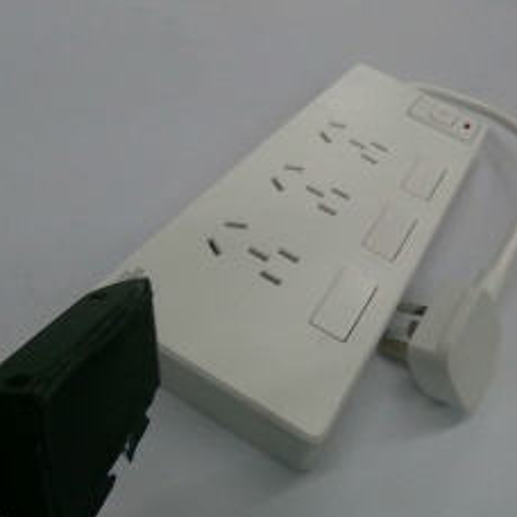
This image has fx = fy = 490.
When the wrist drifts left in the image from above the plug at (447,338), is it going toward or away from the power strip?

toward

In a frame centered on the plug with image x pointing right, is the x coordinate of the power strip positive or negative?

negative

